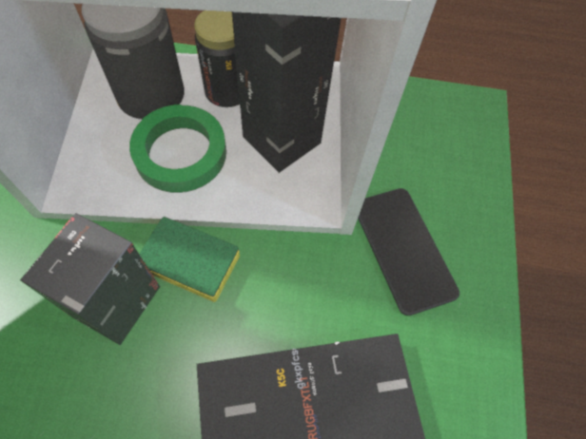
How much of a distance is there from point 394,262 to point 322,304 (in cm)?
9.5

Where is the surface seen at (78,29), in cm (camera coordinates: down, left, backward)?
(-24.6, 27.8, -60.5)

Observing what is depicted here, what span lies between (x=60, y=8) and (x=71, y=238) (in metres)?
0.32

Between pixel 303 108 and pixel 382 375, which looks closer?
pixel 382 375

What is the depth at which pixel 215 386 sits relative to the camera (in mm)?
444

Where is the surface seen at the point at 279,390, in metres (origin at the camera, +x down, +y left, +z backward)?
(0.162, 0.013, -0.445)

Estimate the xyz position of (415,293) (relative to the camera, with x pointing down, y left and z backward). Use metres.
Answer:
(0.081, -0.133, -0.516)

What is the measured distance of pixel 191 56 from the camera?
0.65 meters

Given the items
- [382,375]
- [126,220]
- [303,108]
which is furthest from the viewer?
[126,220]

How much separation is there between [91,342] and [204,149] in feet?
0.84

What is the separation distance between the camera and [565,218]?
139.7 cm

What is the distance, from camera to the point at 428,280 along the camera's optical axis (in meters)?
0.52

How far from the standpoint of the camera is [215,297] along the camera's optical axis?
19.66 inches

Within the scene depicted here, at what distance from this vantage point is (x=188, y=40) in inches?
65.50

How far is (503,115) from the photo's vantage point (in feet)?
2.12

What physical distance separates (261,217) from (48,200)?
249 millimetres

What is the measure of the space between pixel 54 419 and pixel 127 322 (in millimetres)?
112

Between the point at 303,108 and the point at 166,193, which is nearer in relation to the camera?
the point at 303,108

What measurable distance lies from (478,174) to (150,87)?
416 millimetres

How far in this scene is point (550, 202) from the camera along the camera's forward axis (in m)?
1.42

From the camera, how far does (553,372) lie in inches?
46.92

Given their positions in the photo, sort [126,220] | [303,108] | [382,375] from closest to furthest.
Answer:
[382,375] → [303,108] → [126,220]

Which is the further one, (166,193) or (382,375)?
(166,193)
